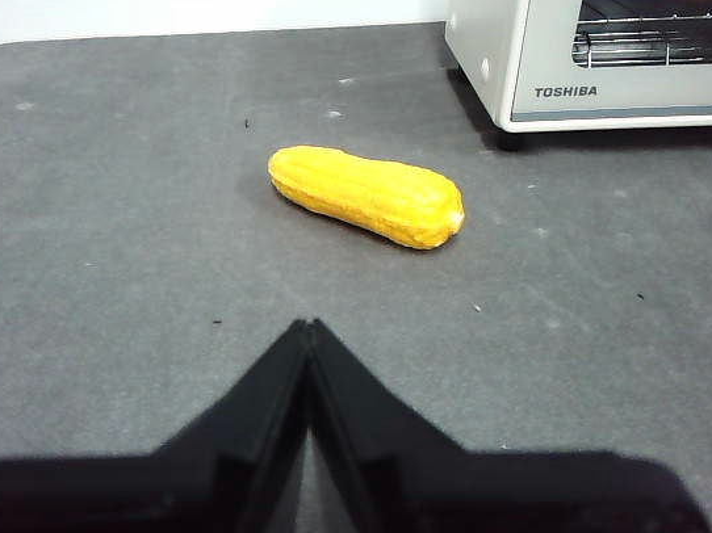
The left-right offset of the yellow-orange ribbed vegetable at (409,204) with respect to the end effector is 2.2 in to the right.
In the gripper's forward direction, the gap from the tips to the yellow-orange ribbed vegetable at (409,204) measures 8.0 in.
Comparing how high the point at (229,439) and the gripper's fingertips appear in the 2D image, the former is lower.
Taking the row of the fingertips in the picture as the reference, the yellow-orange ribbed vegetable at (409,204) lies above it.
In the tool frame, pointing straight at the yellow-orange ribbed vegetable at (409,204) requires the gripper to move down.
